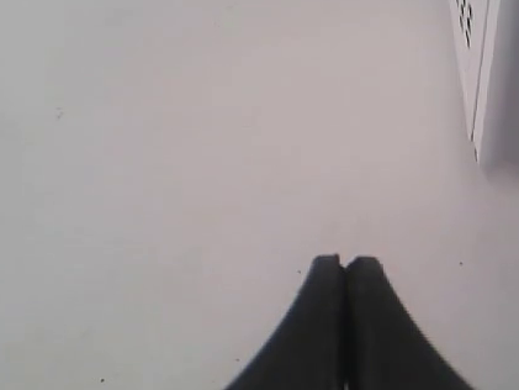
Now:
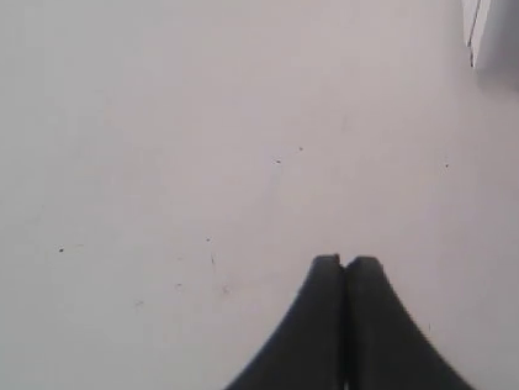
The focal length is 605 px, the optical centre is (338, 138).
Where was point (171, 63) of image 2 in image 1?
[192, 178]
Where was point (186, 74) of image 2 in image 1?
[206, 188]
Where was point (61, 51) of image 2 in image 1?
[89, 174]
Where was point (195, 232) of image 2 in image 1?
[222, 353]
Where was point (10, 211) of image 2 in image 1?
[48, 344]
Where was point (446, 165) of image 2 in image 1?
[460, 264]
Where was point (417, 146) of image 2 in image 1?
[430, 245]
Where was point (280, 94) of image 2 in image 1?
[295, 201]
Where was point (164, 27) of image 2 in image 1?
[184, 142]
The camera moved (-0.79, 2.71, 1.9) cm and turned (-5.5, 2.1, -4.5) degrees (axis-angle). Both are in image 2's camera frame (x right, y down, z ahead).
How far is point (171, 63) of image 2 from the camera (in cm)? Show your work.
Same point in image 1: (192, 178)
Lens distortion: small
Without the rotation = (192, 178) rotated by (5.5, -2.1, 4.5) degrees = (168, 107)
Disparity in y = 107 - 63 = 44 px
Pixels from centre = 107 - 138 = -31 px
Depth = (focal length * move down - pixels from centre * move ahead) / disparity = (605 * 2.71 - (-31) * 1.9) / 44 = (1639.55 - (-58.9)) / 44 = 1698.45 / 44 = 38.6 cm
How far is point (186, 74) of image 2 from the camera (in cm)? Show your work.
Same point in image 1: (206, 188)
Lens distortion: small
Without the rotation = (206, 188) rotated by (5.5, -2.1, 4.5) degrees = (182, 119)
Disparity in y = 119 - 74 = 45 px
Pixels from centre = 119 - 138 = -19 px
Depth = (focal length * move down - pixels from centre * move ahead) / disparity = (605 * 2.71 - (-19) * 1.9) / 45 = (1639.55 - (-36.1)) / 45 = 1675.65 / 45 = 37.2 cm
